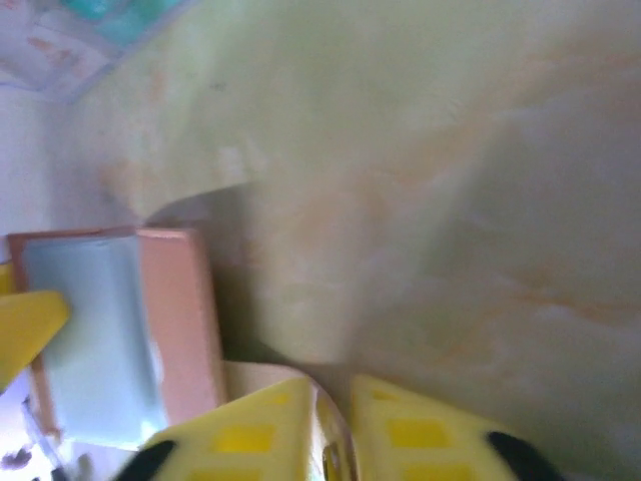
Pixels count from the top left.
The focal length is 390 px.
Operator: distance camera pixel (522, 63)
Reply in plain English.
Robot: The z-distance from the camera to pixel (522, 63) is 6.0 centimetres.
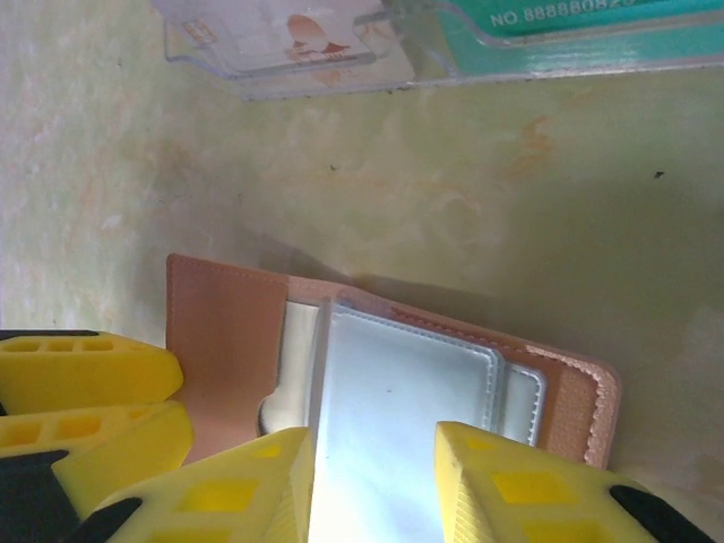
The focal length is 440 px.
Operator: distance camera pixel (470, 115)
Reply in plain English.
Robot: The z-distance from the camera to pixel (470, 115) is 11.4 centimetres.
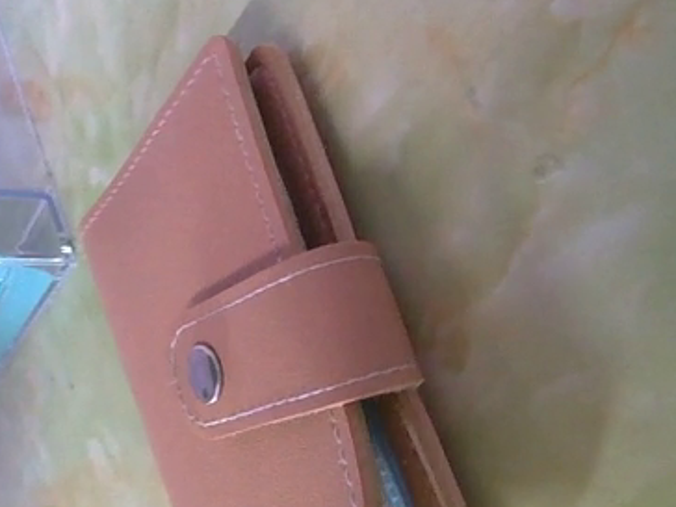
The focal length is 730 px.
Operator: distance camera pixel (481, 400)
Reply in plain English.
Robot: The z-distance from the camera to pixel (481, 400) is 10.5 centimetres.
